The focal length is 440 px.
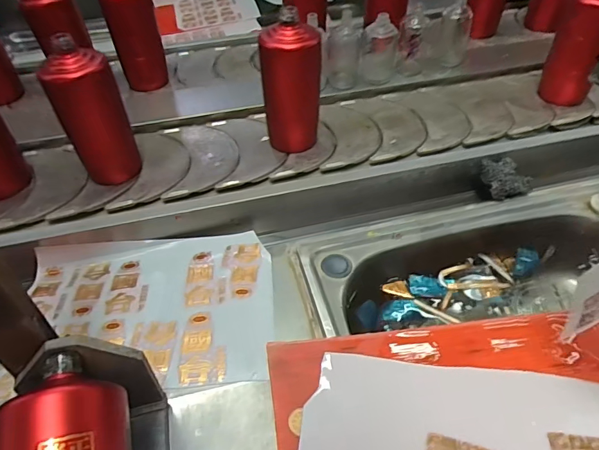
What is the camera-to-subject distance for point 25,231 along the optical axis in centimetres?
56.6

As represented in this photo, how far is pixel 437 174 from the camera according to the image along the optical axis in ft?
2.099

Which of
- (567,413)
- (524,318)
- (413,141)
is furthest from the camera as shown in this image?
(413,141)

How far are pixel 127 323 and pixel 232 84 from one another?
49.9 cm

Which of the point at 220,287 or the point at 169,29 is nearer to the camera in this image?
the point at 220,287

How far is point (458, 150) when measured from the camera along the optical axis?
655mm

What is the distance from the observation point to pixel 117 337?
1.554ft

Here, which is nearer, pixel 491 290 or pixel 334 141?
pixel 491 290

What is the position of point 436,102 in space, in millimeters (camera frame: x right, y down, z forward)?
(235, -210, 748)

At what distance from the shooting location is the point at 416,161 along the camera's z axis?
2.126 feet

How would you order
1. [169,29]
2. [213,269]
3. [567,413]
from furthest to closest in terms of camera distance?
1. [169,29]
2. [213,269]
3. [567,413]

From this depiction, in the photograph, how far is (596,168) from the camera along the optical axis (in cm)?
60.2

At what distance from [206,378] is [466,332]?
11.06 inches

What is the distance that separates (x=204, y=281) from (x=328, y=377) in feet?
0.642

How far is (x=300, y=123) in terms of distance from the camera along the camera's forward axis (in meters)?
0.644

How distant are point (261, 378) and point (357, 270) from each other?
0.587ft

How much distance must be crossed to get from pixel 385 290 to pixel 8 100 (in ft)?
2.477

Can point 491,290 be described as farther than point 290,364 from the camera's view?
Yes

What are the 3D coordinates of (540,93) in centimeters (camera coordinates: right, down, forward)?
(41.5, -22.6, 75.0)

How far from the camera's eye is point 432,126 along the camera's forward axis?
70.1 cm

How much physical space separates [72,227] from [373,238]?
1.300 feet

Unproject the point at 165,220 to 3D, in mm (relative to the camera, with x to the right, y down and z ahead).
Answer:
(-176, -6, 574)

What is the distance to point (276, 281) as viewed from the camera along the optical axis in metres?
0.531
